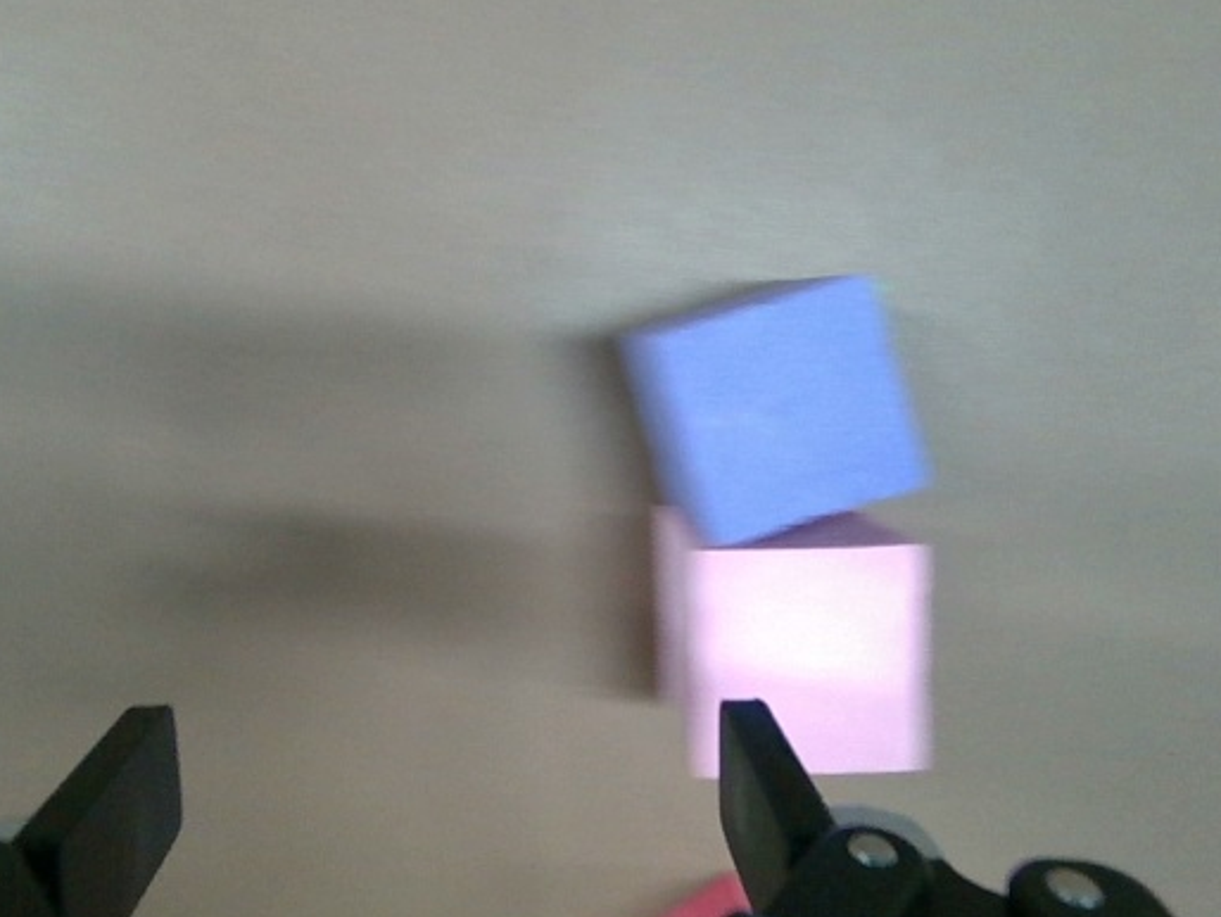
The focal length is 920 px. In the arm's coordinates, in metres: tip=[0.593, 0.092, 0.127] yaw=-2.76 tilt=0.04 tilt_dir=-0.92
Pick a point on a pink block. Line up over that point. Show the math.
Pink block: at (804, 623)
Where the gripper would land: (478, 535)
Error right in the image ~ 0.089 m
Error up in the image ~ -0.013 m
Image right, in the arm's axes = (cos(yaw), sin(yaw)) = (cos(-2.76), sin(-2.76)) = (-0.928, -0.372)
Image up, in the arm's axes = (-sin(yaw), cos(yaw)) = (0.372, -0.928)
Move = error right * image right + error up * image up = 0.089 * (-0.928, -0.372) + (-0.013) * (0.372, -0.928) = (-0.087, -0.021) m
Target = tip + move = (0.593, 0.092) + (-0.087, -0.021) = (0.506, 0.071) m
Distance to move = sqrt((-0.087)**2 + (-0.021)**2) = 0.089 m
Lined up before moving (within 0.02 m)? 0.089 >= 0.02, so no
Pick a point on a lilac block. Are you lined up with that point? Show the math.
Lilac block: at (773, 397)
Where the gripper would land: (478, 535)
Error right in the image ~ 0.079 m
Error up in the image ~ 0.048 m
Image right, in the arm's axes = (cos(yaw), sin(yaw)) = (cos(-2.76), sin(-2.76)) = (-0.928, -0.372)
Image up, in the arm's axes = (-sin(yaw), cos(yaw)) = (0.372, -0.928)
Move = error right * image right + error up * image up = 0.079 * (-0.928, -0.372) + 0.048 * (0.372, -0.928) = (-0.055, -0.074) m
Target = tip + move = (0.593, 0.092) + (-0.055, -0.074) = (0.538, 0.018) m
Distance to move = sqrt((-0.055)**2 + (-0.074)**2) = 0.092 m
Lined up (within 0.02 m)? 0.092 >= 0.02, so no
